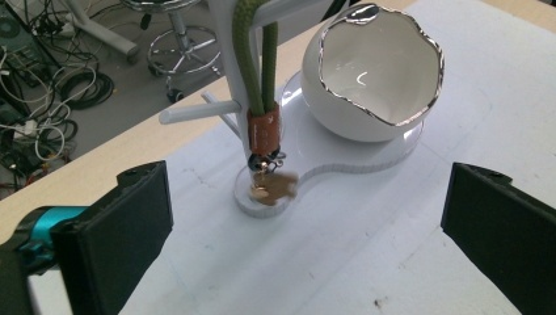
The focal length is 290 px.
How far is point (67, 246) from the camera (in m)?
0.05
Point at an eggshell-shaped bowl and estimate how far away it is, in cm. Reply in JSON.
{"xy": [373, 68], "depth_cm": 31.5}
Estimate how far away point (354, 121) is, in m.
0.25
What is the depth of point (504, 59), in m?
0.40
